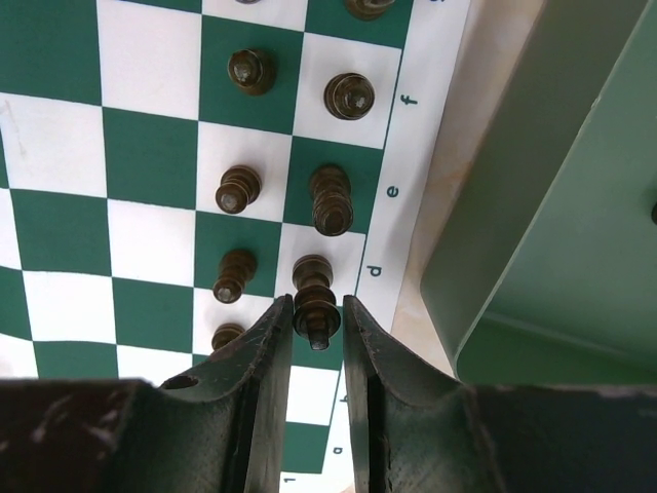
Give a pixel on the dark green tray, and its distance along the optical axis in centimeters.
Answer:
(554, 205), 17.3 centimeters

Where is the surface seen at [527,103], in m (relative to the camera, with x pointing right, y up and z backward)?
(0.067, 0.049, -0.134)

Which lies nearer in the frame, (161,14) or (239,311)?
(161,14)

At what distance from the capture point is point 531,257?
0.18 m

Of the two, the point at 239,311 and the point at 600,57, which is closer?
the point at 600,57

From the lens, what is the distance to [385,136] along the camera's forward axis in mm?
160

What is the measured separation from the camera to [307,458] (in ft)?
0.74

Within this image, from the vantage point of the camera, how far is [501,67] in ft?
0.50

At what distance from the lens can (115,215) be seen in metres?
0.17

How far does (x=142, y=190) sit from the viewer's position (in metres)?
0.17

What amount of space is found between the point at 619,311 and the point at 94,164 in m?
0.25

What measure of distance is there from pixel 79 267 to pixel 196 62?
0.340 ft

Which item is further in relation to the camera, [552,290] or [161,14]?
[552,290]

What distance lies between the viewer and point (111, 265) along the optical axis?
0.18 metres

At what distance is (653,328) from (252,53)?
0.735ft

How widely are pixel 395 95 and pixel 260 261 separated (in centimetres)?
8.9

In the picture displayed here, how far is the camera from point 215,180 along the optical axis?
165 millimetres

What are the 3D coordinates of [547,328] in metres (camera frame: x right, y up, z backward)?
(0.108, -0.038, -0.196)
